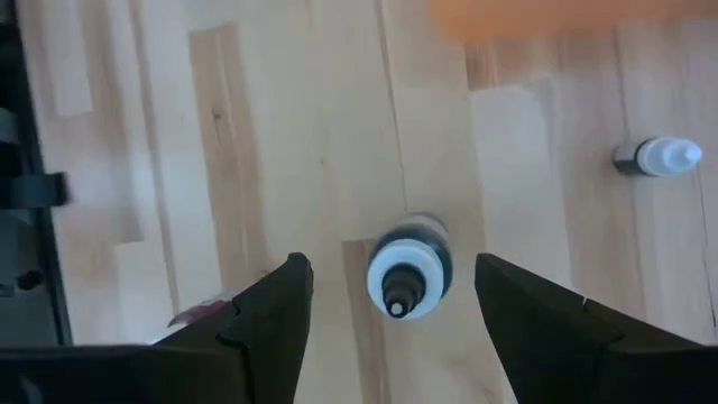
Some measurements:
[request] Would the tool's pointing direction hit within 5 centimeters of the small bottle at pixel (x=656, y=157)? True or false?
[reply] False
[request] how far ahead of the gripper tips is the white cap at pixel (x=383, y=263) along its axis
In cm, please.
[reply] About 1.9 centimeters
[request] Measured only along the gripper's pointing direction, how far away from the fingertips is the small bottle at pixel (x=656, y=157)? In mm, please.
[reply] About 62 millimeters
